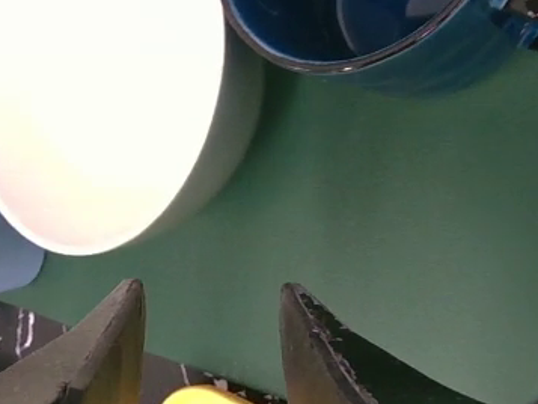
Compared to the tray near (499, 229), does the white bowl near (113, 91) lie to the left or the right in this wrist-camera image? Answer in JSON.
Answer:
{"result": "left"}
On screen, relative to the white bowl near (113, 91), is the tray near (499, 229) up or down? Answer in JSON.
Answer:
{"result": "down"}
